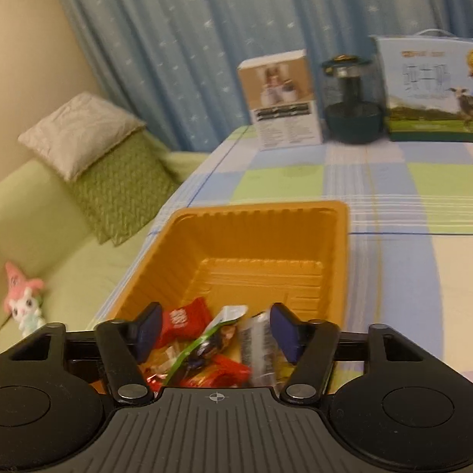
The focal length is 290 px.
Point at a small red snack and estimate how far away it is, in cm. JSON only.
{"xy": [186, 323], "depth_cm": 27.9}
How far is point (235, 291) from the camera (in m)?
0.32
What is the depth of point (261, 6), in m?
0.65
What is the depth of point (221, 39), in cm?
81.3
